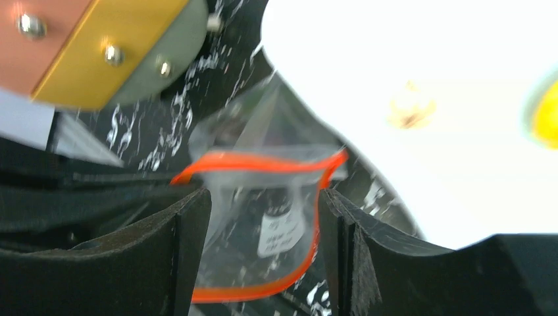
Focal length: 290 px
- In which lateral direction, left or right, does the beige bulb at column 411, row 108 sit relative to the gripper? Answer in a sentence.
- To line up with the beige bulb at column 411, row 108, the gripper must shift right.
